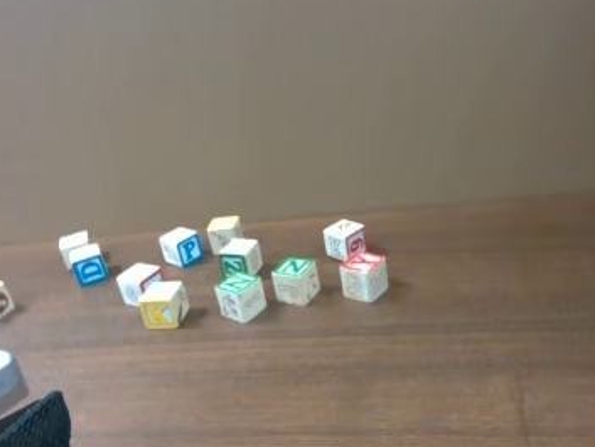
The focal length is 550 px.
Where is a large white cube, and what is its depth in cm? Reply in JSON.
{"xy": [240, 292], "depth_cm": 45.7}
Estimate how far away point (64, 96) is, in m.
0.617
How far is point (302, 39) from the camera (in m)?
0.569
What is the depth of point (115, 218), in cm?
67.8
